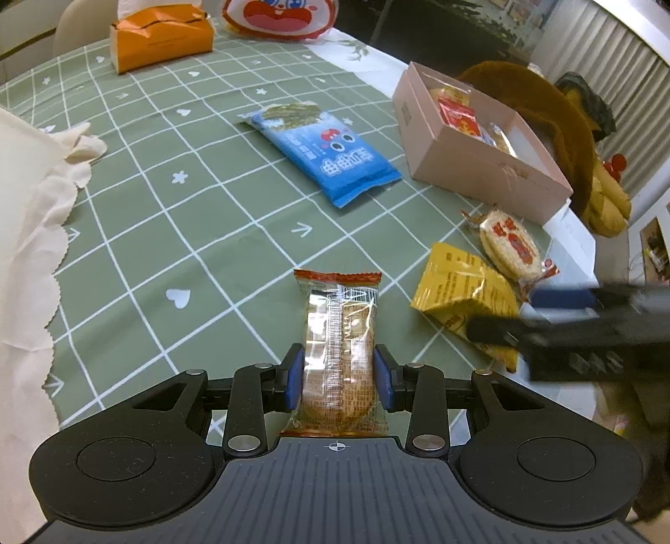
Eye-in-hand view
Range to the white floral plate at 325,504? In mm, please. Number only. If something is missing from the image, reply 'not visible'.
not visible
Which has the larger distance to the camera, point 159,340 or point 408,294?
point 408,294
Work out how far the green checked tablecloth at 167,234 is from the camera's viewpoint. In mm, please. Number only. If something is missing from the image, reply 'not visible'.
195
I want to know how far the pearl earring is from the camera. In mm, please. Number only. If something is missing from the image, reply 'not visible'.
not visible
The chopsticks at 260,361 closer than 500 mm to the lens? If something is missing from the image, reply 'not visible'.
not visible
